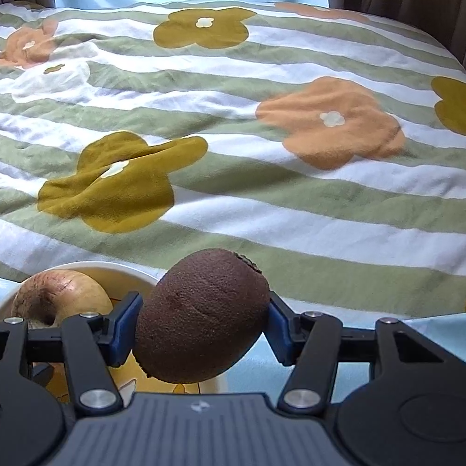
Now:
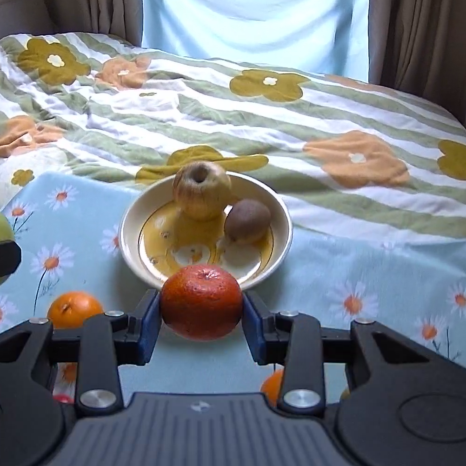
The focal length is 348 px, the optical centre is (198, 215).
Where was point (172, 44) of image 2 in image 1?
out of view
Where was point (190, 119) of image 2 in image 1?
[105, 93]
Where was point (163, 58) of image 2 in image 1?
[71, 18]
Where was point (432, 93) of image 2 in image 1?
[409, 16]
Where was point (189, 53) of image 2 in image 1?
[108, 2]
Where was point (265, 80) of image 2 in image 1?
[199, 22]
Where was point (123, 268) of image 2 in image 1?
out of view
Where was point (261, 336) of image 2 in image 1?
on the gripper
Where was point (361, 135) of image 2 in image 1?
[333, 82]
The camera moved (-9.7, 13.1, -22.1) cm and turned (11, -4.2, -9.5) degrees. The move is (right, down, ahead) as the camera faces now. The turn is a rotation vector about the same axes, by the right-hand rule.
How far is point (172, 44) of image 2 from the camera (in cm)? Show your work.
Same point in image 1: out of view, so can't triangulate
Depth by eye ≈ 163.5 cm
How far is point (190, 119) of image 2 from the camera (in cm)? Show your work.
Same point in image 1: (105, 93)
Lens distortion: too large to triangulate
Depth by eye ≈ 102.3 cm
